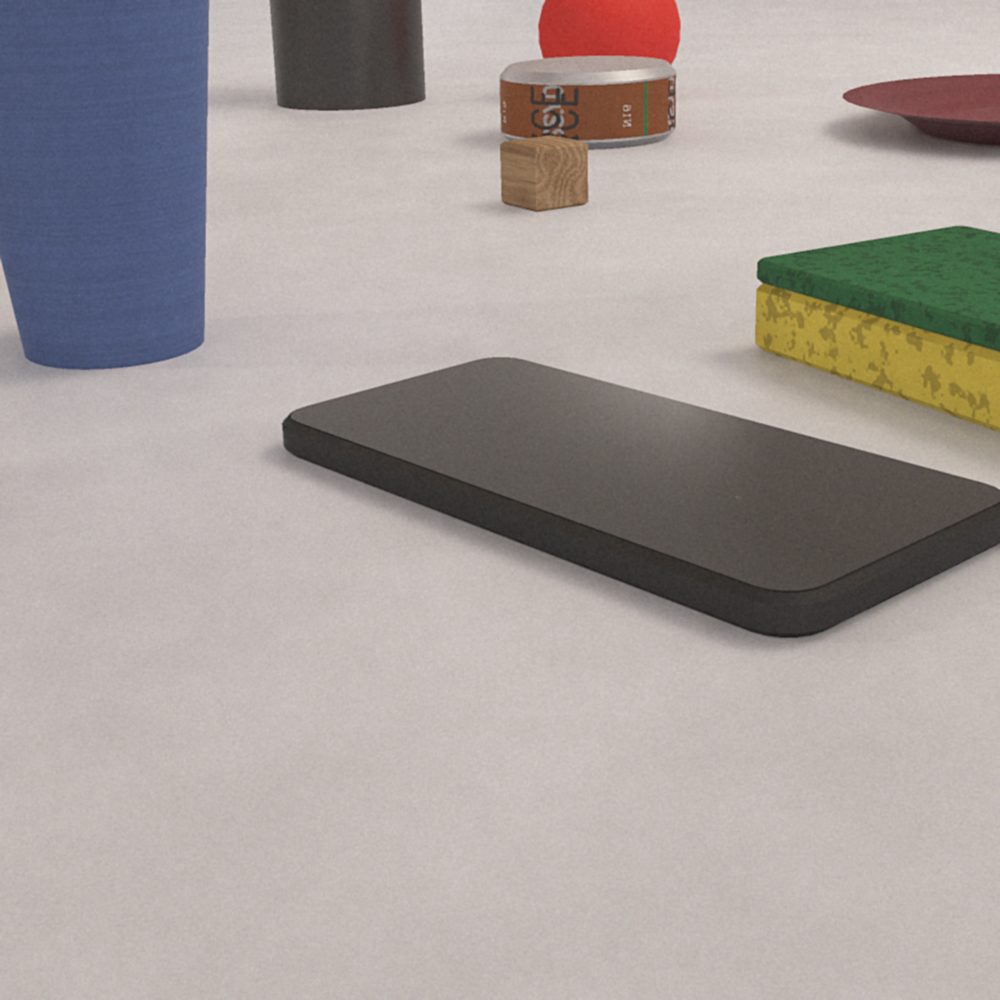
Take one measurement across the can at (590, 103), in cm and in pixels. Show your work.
Physical size ~ 8.3 cm
Edges: (500, 103), (675, 103)
Size in the image = 675 - 500 = 175 px
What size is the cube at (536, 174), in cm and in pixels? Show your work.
Physical size ~ 3.3 cm
Edges: (501, 174), (587, 174)
Size in the image = 587 - 501 = 86 px
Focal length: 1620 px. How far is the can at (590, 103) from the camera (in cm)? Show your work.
Depth = focal length * physical size / size in the image = 1620 * 8.3 / 175 = 76.8 cm
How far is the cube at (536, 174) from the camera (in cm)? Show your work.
Depth = focal length * physical size / size in the image = 1620 * 3.3 / 86 = 62.2 cm
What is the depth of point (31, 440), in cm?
37.2
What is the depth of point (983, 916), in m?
0.192
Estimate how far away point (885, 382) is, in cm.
38.4
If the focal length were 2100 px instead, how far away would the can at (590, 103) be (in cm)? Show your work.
Depth = focal length * physical size / size in the image = 2100 * 8.3 / 175 = 99.6 cm
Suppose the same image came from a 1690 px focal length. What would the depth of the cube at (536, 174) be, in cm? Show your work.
Depth = focal length * physical size / size in the image = 1690 * 3.3 / 86 = 64.8 cm
